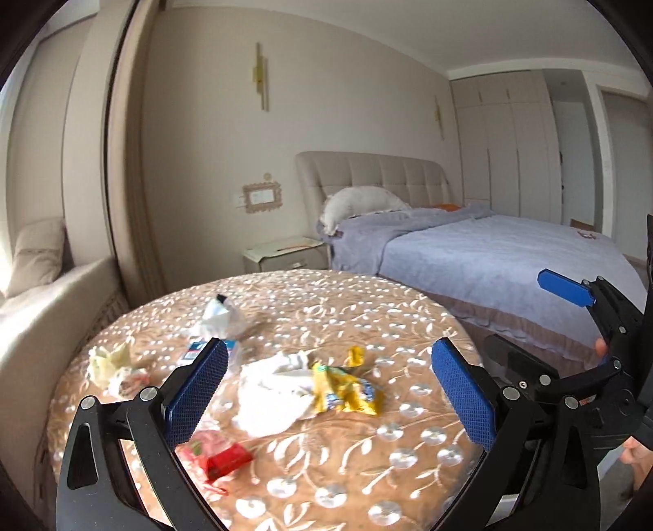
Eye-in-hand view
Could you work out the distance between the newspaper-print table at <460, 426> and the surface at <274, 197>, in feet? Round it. No newspaper-print table in view, so I can't say.
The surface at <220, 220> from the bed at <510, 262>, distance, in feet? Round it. 5 feet
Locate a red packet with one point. <225, 460>
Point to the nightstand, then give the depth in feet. <286, 253>, 5 feet
